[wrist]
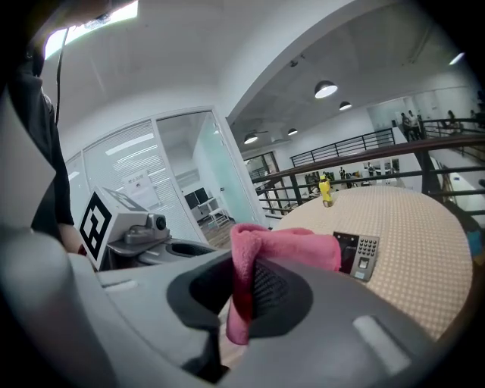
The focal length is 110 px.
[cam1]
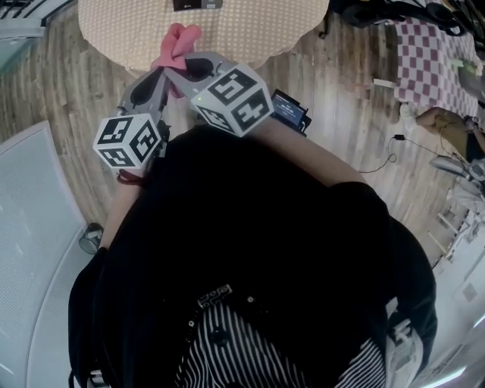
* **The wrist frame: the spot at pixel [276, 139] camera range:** 4.92 metres.
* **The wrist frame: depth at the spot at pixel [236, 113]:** 1.81 metres.
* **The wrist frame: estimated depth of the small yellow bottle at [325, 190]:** 0.66 metres.
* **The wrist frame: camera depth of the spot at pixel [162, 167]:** 1.34 metres.
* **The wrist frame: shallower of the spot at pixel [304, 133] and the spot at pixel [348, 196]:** The spot at pixel [348, 196].
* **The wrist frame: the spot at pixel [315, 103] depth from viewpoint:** 4.17 metres.
